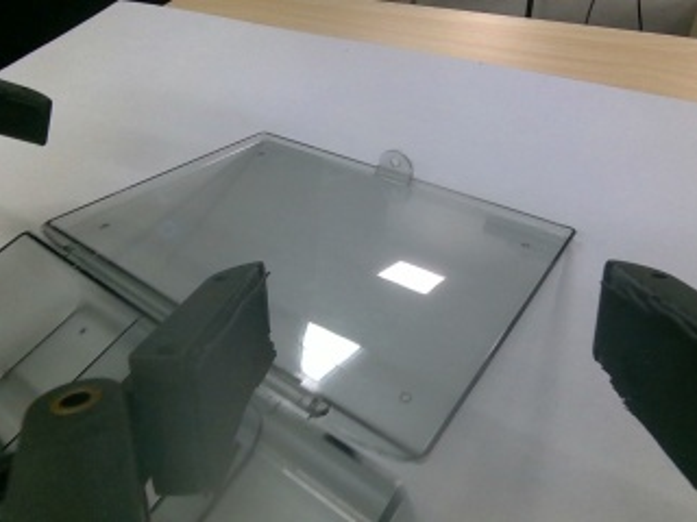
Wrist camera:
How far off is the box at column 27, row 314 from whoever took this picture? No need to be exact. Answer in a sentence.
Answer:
Looking through the camera, the box at column 27, row 314 is about 21 cm away.
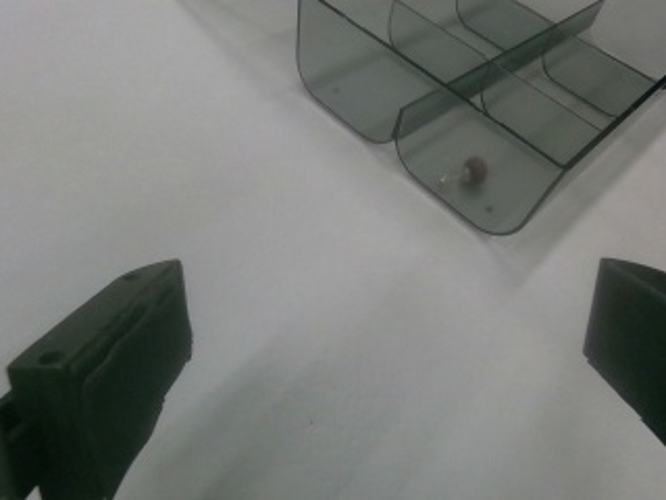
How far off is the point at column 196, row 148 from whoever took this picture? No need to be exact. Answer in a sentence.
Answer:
Looking through the camera, the point at column 196, row 148 is about 18 cm away.
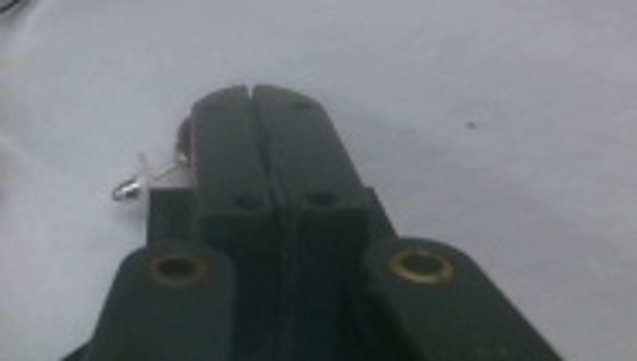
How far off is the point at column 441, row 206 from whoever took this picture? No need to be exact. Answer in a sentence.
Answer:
Looking through the camera, the point at column 441, row 206 is about 12 cm away.
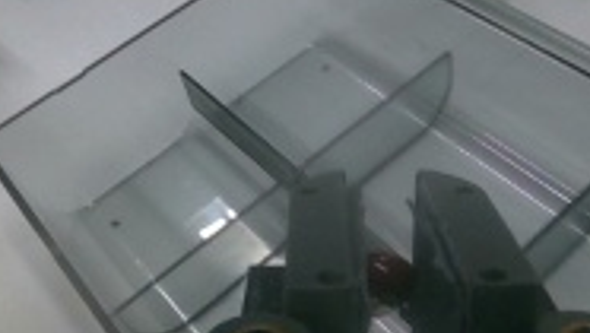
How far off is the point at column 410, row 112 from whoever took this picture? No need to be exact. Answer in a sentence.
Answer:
Looking through the camera, the point at column 410, row 112 is about 20 cm away.
